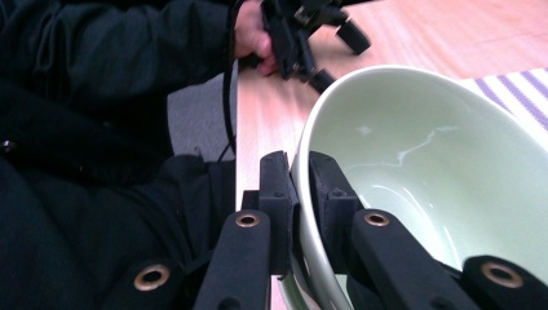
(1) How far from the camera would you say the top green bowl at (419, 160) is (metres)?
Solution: 0.160 metres.
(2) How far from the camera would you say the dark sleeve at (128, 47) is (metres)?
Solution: 0.323 metres.
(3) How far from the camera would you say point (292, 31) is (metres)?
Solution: 0.272 metres.
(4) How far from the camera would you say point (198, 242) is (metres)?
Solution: 0.277 metres.
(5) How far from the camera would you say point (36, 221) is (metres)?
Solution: 0.192 metres.
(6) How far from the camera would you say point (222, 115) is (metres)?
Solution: 1.296 metres.
